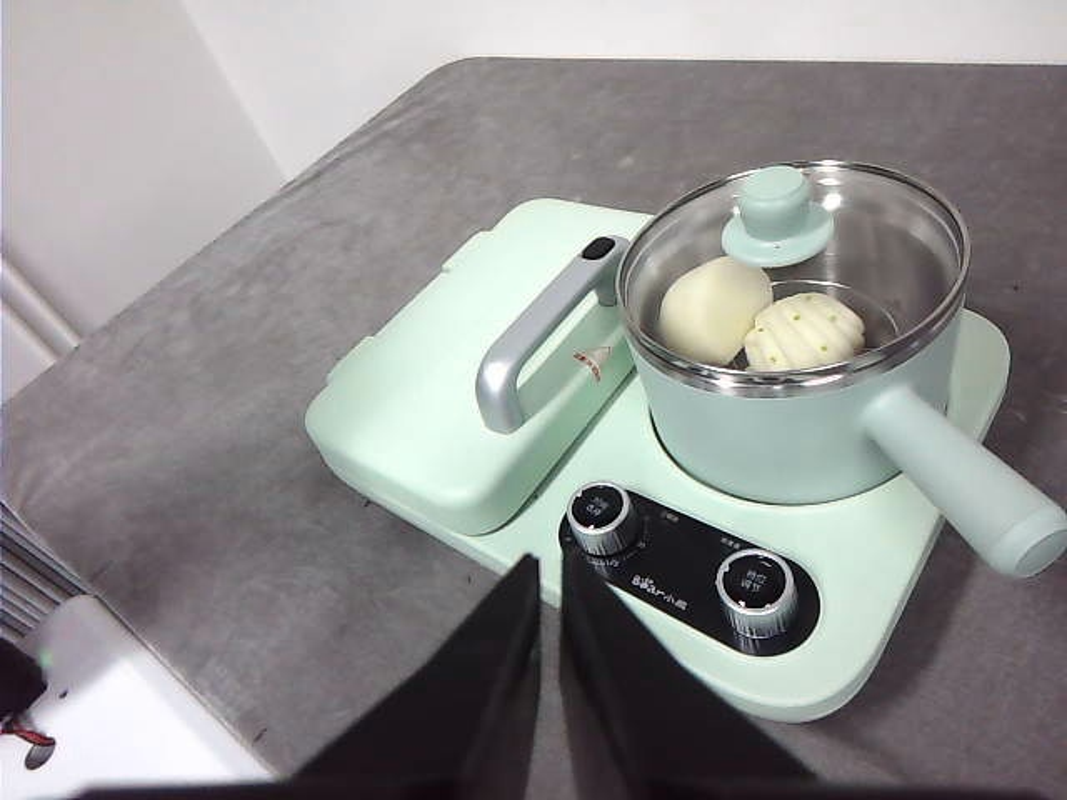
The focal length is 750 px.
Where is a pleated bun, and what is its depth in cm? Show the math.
Location: (804, 330)
Edges: (745, 339), (862, 324)
Span in the image = sqrt((862 - 745)^2 + (339 - 324)^2) = 118 px
Physical span ≈ 5.4 cm
Depth = focal length * physical span / span in the image = 750 * 5.4 / 118 = 34.3 cm
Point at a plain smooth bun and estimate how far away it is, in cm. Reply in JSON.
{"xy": [716, 307], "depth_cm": 38.3}
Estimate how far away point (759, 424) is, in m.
0.326
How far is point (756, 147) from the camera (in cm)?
68.9
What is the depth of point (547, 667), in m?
0.407
